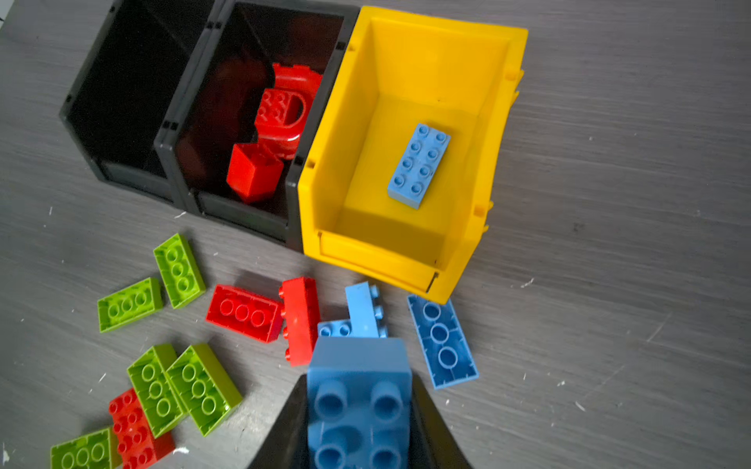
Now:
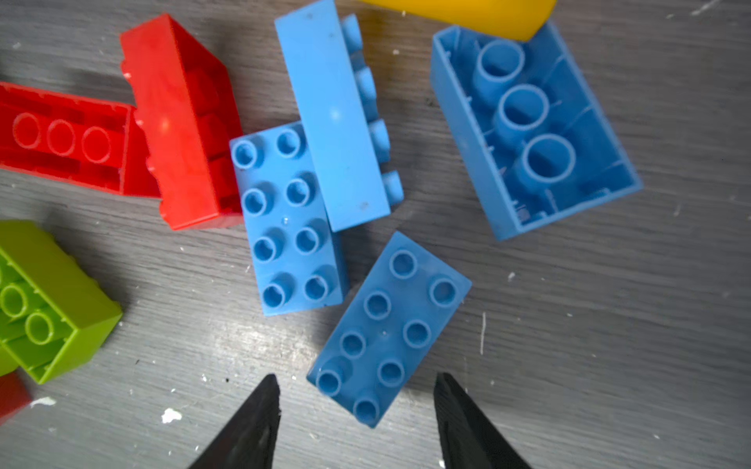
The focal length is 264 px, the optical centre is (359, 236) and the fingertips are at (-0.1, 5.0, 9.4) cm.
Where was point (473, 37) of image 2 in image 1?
[422, 299]
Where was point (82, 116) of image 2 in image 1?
[253, 304]
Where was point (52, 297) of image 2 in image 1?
[221, 389]
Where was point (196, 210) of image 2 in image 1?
[304, 357]
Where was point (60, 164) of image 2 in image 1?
[237, 323]
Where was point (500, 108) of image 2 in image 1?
[431, 332]
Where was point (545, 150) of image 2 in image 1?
[446, 353]
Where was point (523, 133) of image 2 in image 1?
[438, 344]
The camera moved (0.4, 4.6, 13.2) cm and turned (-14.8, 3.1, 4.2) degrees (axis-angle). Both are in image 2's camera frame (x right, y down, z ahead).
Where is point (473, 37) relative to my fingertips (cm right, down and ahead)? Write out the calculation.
In image 1: (422, 299)
Lens distortion: small, but non-square pixels can throw off triangulation
Depth ≈ 8.2 cm
Right of the camera ≈ 3.6 cm
Down from the camera ≈ -5.9 cm
Offset = (right, down, depth) − fingertips = (3.6, -5.9, 8.2) − (-0.1, 5.0, 9.4) = (3.7, -10.9, -1.2) cm
Between the fingers? no
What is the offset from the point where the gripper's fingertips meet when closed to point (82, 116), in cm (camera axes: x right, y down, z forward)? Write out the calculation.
In image 1: (253, 304)
Lens distortion: small
With the camera's turn undone = (253, 304) rotated by (14.8, -3.1, -4.2) degrees = (243, 243)
Parallax in x = 243 − 82 = 161 px
Pixels from centre = 243 − 359 = -116 px
Depth = (focal length × move right − pixels from centre × move ahead) / parallax = (264 × 0.4 − (-116) × 13.2) / 161 = (105.6 − (-1531.2)) / 161 = 1636.8 / 161 = 10.2 cm
Right of the camera ≈ -10.7 cm
Down from the camera ≈ -4.4 cm
Offset = (right, down, depth) − fingertips = (-10.7, -4.4, 10.2) − (-0.1, 5.0, 9.4) = (-10.6, -9.4, 0.8) cm
Between the fingers? no
